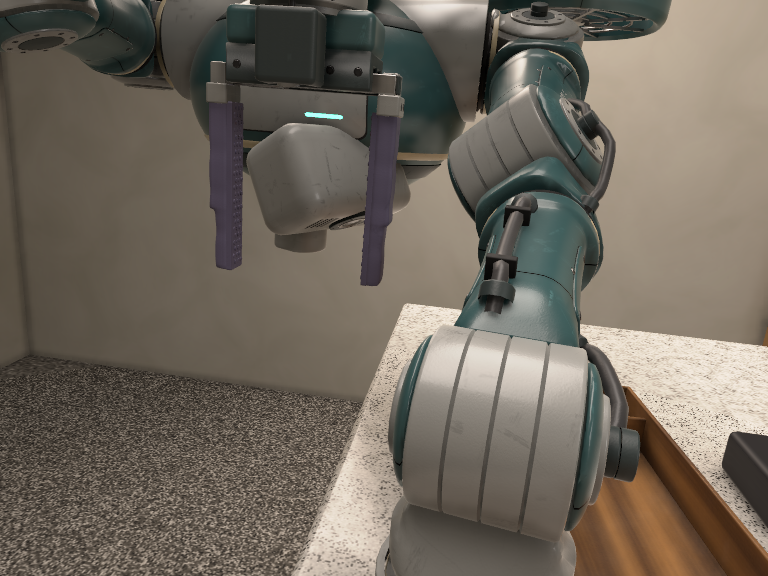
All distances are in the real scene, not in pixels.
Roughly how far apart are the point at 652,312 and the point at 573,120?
85.63 inches

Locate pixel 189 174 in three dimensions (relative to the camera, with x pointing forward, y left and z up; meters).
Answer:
(2.413, 0.827, 0.483)

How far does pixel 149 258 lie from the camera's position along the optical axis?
254.1 cm

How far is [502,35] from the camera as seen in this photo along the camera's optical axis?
514mm

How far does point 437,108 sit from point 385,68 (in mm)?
64

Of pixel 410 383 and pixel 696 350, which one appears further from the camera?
pixel 696 350

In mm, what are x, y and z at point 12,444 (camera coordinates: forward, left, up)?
(2036, 1333, -561)

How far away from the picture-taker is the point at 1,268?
2.538 meters

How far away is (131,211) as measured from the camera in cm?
249.7

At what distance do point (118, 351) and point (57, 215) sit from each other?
0.676 metres

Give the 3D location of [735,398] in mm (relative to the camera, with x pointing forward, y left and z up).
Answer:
(835, -517, -162)

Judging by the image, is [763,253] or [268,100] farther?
[763,253]

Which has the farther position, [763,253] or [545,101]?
[763,253]

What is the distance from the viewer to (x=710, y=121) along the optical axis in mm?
2062

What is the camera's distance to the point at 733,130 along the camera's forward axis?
2058 millimetres

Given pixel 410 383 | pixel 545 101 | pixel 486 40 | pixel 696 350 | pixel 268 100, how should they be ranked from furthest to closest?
pixel 696 350 > pixel 486 40 > pixel 268 100 > pixel 545 101 > pixel 410 383

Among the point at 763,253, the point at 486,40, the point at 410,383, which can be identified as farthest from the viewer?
the point at 763,253

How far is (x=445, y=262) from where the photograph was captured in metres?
2.342

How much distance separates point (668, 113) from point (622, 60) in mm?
257

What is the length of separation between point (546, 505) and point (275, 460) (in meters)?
2.047

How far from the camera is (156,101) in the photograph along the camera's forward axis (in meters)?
2.354

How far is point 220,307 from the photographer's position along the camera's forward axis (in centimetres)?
255.0

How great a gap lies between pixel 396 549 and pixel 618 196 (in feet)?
7.302
